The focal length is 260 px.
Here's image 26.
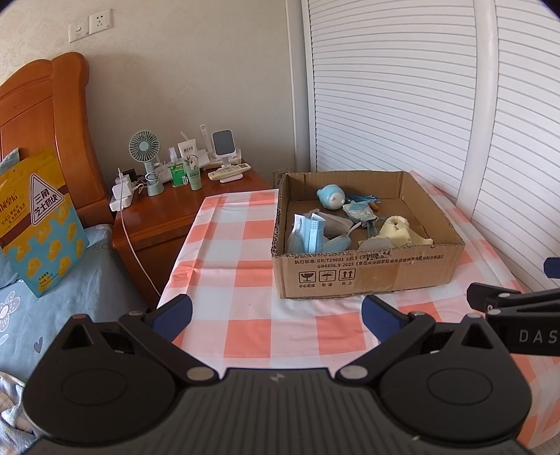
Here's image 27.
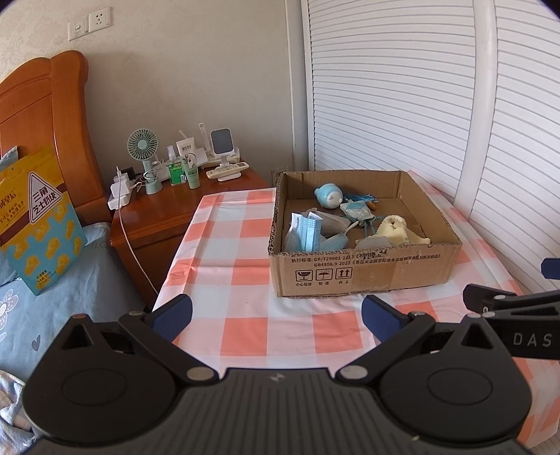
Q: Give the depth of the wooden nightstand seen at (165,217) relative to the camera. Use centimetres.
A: Roughly 65.0 cm.
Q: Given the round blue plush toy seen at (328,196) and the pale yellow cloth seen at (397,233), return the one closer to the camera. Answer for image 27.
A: The nearer one is the pale yellow cloth.
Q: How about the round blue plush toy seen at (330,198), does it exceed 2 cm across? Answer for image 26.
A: Yes.
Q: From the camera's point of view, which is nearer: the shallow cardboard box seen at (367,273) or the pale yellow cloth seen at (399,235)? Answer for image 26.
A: It's the shallow cardboard box.
